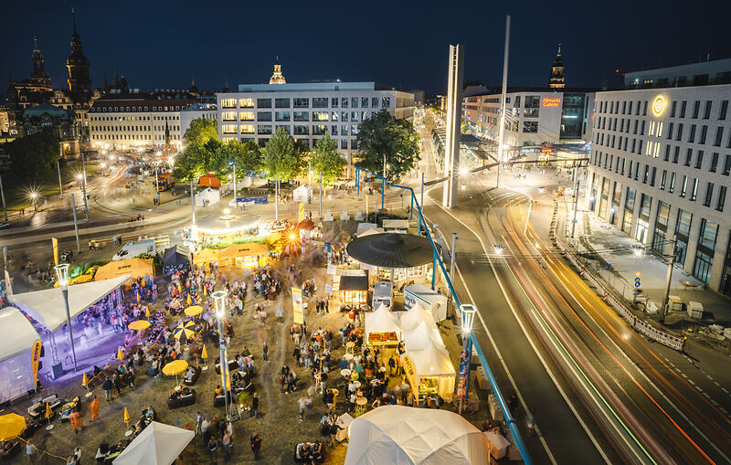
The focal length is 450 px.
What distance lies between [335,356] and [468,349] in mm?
8298

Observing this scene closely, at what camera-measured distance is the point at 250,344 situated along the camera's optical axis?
25406 millimetres

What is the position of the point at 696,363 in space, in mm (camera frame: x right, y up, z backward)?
(17448, -6883, -23828)

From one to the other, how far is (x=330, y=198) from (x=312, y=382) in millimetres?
44848

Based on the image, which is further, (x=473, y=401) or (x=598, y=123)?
(x=598, y=123)

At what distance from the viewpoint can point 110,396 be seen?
67.7 ft

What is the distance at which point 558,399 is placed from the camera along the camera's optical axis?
20.6m

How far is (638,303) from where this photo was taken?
3112 cm

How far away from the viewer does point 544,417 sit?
19406 millimetres

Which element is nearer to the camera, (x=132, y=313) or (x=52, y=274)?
(x=132, y=313)

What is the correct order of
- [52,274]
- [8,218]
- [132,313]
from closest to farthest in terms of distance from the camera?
1. [132,313]
2. [52,274]
3. [8,218]

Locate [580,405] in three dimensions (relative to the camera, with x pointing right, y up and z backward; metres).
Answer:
(9.62, -7.72, -20.22)

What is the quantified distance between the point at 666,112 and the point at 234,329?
42028 millimetres

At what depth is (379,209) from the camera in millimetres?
58781

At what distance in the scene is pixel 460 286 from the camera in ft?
110

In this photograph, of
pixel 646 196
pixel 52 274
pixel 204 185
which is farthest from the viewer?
pixel 204 185

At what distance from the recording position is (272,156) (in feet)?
218

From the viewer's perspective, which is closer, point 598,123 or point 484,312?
point 484,312

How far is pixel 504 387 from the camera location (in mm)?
21547

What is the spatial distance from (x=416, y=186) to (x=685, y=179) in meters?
40.2

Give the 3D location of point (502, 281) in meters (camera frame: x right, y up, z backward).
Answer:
(10.38, -3.75, -34.38)

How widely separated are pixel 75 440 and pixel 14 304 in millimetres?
12642

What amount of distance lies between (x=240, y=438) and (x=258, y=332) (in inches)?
350
